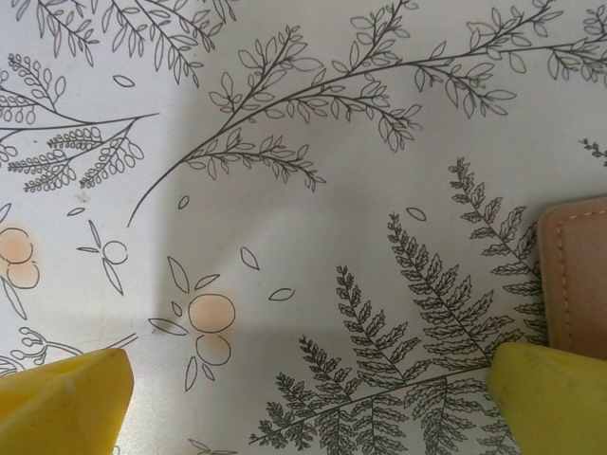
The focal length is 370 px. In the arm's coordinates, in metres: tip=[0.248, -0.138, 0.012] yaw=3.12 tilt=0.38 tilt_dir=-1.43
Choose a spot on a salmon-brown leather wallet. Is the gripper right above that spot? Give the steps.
Salmon-brown leather wallet: pixel (572, 229)
Spot straight below the gripper: (314, 359)
Error right in the picture: about 0.059 m
Error up in the picture: about 0.034 m
Picture right, in the arm's axes = (cos(yaw), sin(yaw)) = (cos(3.12), sin(3.12)) = (-1.000, 0.022)
Picture up, in the arm's axes = (-sin(yaw), cos(yaw)) = (-0.022, -1.000)
Move = error right * picture right + error up * picture up = 0.059 * (-1.000, 0.022) + 0.034 * (-0.022, -1.000) = (-0.060, -0.033) m
Target = tip + move = (0.248, -0.138) + (-0.060, -0.033) = (0.188, -0.171) m
Distance to move = sqrt((-0.060)^2 + (-0.033)^2) = 0.068 m
Lined up (within 0.02 m)? 0.068 >= 0.02, so no
